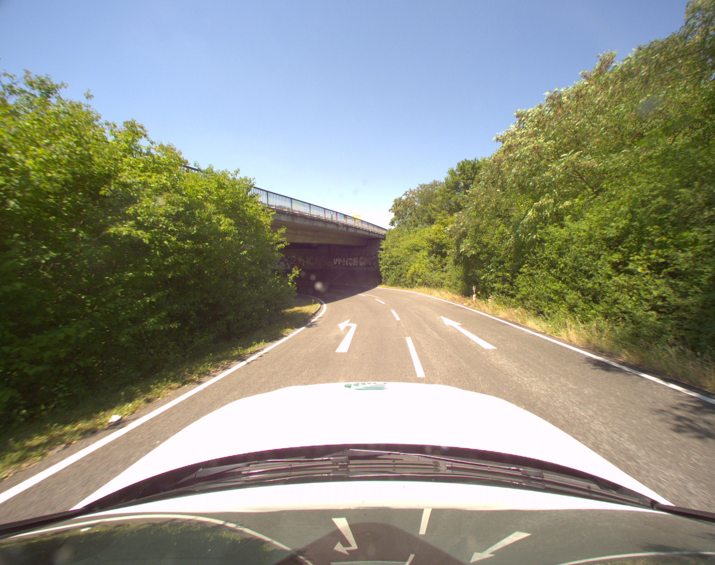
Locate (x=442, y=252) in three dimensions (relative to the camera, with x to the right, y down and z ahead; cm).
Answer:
(711, -246, 2375)

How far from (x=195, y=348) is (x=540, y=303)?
10.1m

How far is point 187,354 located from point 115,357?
1.32m

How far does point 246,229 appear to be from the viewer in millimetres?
8165

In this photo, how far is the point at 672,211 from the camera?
4875 millimetres

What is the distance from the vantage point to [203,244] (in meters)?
6.10

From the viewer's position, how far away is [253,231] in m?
9.01

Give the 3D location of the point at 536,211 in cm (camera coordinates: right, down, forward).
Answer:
(600, -237, 924)

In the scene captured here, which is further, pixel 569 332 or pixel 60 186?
pixel 569 332

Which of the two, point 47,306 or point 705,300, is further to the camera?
point 705,300

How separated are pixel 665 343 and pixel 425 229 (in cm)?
2822

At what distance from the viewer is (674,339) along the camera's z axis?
195 inches

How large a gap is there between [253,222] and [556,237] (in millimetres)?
9247

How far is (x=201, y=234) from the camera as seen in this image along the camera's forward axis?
6.21m

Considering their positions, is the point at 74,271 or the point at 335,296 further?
the point at 335,296

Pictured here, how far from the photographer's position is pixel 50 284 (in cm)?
398

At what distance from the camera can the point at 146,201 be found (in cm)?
456

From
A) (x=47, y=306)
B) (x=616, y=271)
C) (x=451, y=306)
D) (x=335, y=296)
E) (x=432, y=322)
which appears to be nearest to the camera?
(x=47, y=306)

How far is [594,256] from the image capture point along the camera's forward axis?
6.87 m

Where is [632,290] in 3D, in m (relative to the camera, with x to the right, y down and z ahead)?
(5.76, 0.19, 5.71)

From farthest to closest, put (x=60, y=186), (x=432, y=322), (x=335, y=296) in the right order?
(x=335, y=296), (x=432, y=322), (x=60, y=186)

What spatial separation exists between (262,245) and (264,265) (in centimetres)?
111

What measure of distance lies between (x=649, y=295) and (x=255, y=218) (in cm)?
1008
